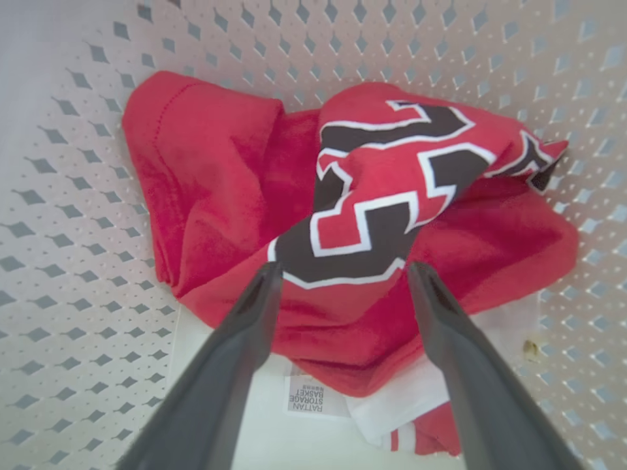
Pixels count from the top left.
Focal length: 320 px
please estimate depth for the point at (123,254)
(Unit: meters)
0.168 m.
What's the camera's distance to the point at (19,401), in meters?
0.127 m.
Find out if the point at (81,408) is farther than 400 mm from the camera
No.
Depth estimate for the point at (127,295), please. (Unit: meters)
0.173 m.
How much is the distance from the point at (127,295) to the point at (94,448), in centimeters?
7.2 cm.
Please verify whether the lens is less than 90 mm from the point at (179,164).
No.
